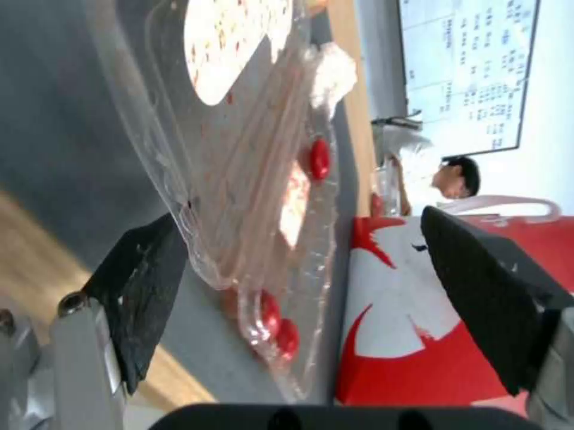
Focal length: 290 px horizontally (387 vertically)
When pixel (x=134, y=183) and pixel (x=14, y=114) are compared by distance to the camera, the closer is pixel (x=14, y=114).
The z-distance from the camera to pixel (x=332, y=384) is 13.3 inches.
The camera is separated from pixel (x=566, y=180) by 110.2 inches.
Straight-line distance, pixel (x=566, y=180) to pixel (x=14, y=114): 154.0 inches.
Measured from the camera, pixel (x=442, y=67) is 106.5 inches away.
